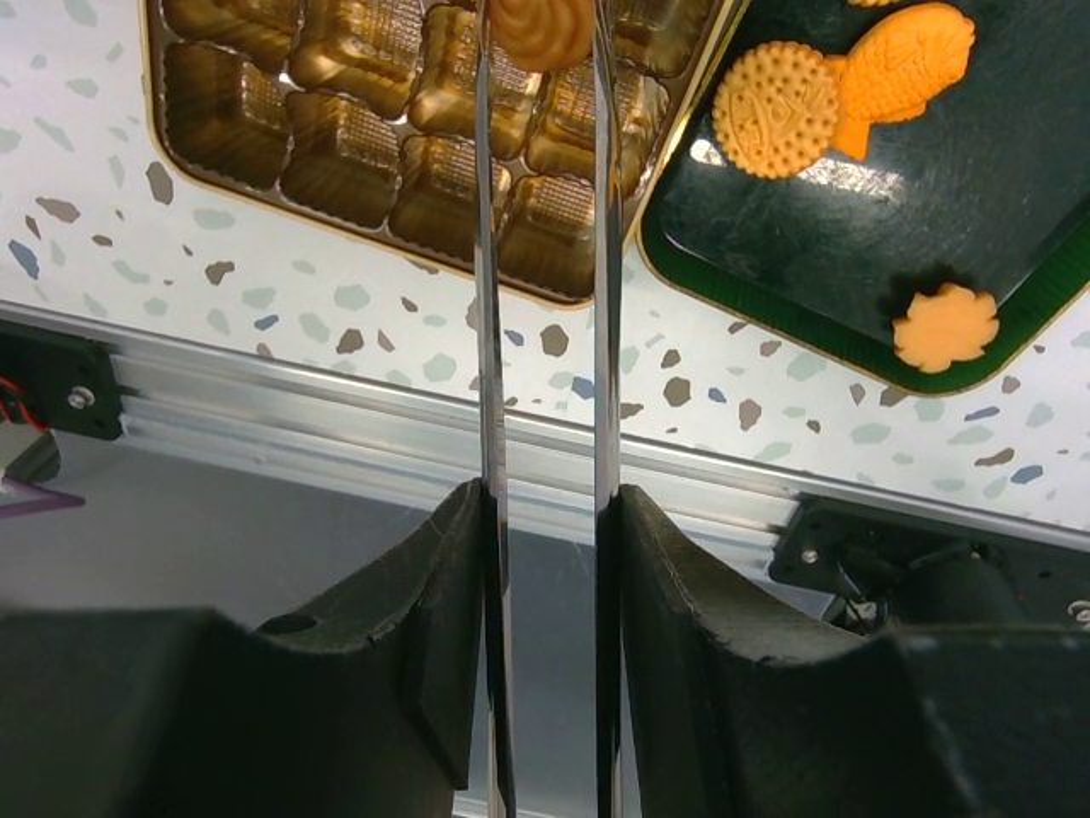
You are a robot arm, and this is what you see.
[request] Would a ruler show the round cookie located at (777, 97) as wider than 6.1 centimetres?
[reply] no
[request] How far away does the gold tin sit from the point where this was shot? Give it in cm. Tell me briefly.
[reply] 25.8 centimetres.
